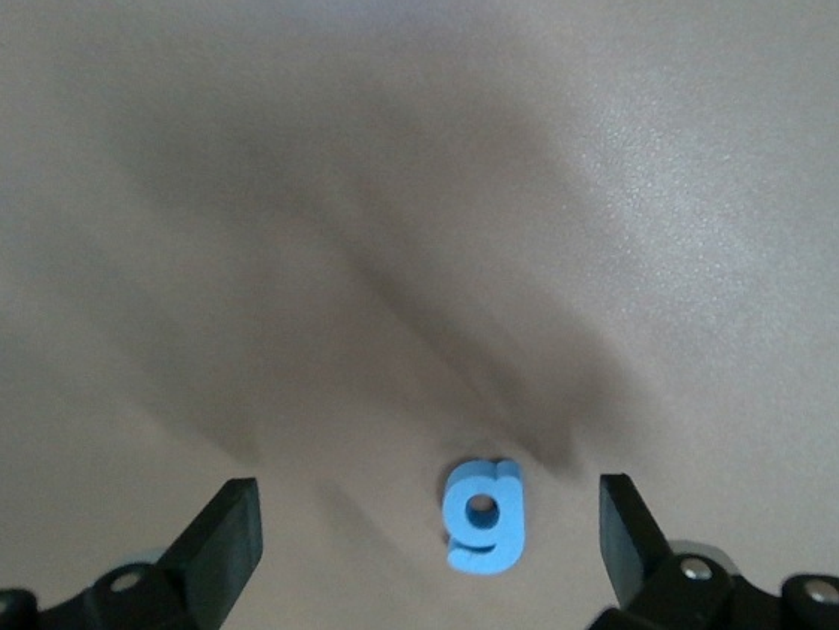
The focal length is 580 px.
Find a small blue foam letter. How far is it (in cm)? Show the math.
Position in the image: (487, 536)
Endpoints: (480, 460), (486, 573)
Span in the image = √((486 - 480)² + (573 - 460)²) = 113 px
Actual span ≈ 3.4 cm
Distance from the camera = focal length · actual span / span in the image = 580 · 3.4 / 113 = 17.5 cm
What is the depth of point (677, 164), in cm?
14.9
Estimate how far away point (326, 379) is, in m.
0.168
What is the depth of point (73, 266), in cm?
16.5
